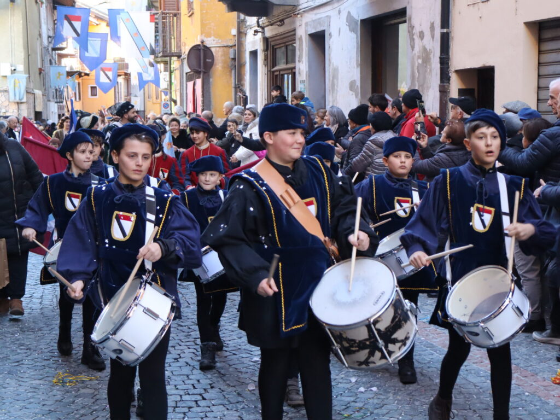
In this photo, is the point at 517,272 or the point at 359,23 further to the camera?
the point at 359,23

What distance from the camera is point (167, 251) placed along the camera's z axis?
435 centimetres

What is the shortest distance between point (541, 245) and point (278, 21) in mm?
17556

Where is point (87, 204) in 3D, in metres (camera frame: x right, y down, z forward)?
(-1.07, -0.03, 4.67)

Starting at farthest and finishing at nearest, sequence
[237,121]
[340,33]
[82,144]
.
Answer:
1. [340,33]
2. [237,121]
3. [82,144]

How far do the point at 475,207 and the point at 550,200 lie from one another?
5.71 ft

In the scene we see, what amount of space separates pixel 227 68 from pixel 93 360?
75.0ft

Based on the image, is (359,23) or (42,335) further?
(359,23)

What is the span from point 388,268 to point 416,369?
8.02 feet

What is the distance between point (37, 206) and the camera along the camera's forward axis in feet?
21.0

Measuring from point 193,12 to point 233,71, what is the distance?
4732mm

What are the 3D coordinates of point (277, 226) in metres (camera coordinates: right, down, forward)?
(-0.01, 0.08, 4.12)

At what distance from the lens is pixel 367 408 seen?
5.34m

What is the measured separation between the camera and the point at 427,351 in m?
6.68

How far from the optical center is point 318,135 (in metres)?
8.15

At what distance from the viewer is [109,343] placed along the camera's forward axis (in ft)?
13.3

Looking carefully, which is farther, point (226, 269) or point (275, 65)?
point (275, 65)

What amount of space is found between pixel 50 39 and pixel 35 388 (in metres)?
45.6

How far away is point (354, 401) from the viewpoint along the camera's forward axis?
215 inches

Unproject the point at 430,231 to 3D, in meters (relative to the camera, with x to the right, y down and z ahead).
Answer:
(0.84, 0.12, 4.70)

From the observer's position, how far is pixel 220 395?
18.6 ft

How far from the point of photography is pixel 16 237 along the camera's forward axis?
8.10 metres

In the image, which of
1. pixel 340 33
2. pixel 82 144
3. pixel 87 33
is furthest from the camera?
pixel 87 33
